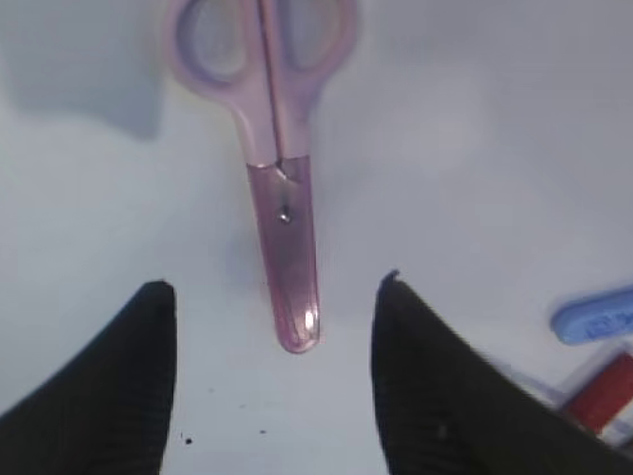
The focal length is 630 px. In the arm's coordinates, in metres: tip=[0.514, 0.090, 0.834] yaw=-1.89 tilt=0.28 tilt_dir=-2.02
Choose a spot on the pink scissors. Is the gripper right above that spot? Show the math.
Pink scissors: pixel (271, 129)
Going straight down, the gripper lands at: (209, 178)
Gap right in the image ≈ 0.018 m
Gap up in the image ≈ 0.014 m
Image right, in the arm's axes = (cos(yaw), sin(yaw)) = (cos(-1.89), sin(-1.89)) = (-0.314, -0.949)
Image up, in the arm's axes = (-sin(yaw), cos(yaw)) = (0.949, -0.314)
Move = gap right * image right + gap up * image up = 0.018 * (-0.314, -0.949) + 0.014 * (0.949, -0.314) = (0.008, -0.021) m
Goal = tip + move = (0.514, 0.090) + (0.008, -0.021) = (0.522, 0.069) m
Distance to move = sqrt(0.008^2 + (-0.021)^2) = 0.022 m
Lined up (within 0.02 m)? 0.022 >= 0.02, so no
